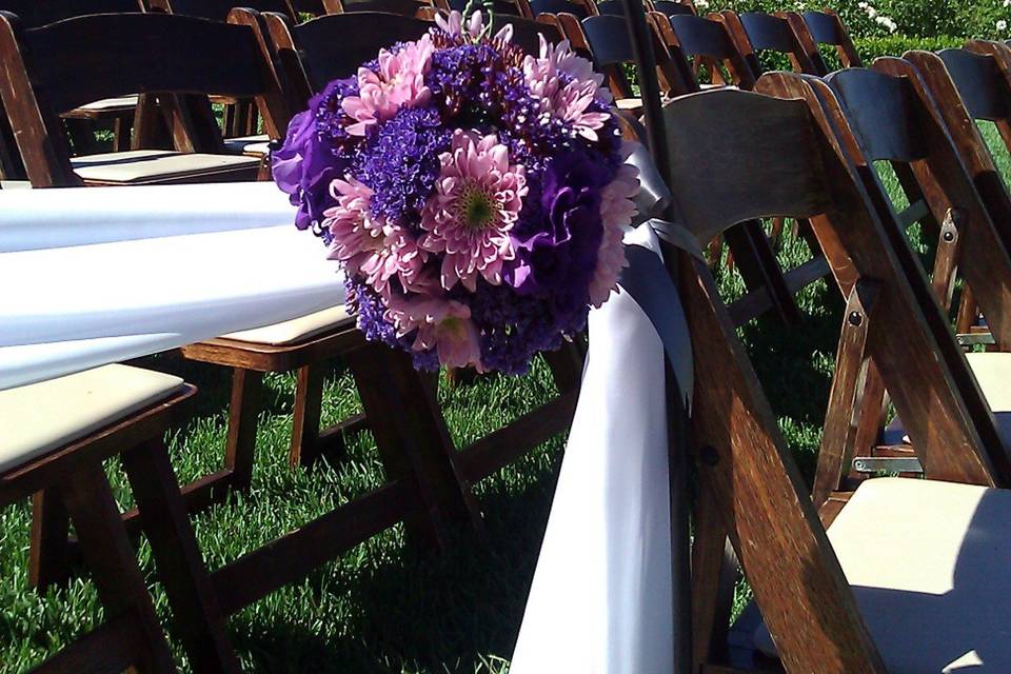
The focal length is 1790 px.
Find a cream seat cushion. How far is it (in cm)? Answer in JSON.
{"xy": [155, 164], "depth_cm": 323.8}
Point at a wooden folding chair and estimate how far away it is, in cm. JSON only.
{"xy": [376, 380], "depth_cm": 232.8}
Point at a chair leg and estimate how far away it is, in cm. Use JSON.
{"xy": [413, 441], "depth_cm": 237.4}
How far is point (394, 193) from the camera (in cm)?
132.9
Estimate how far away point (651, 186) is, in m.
1.464
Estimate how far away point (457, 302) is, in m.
1.347
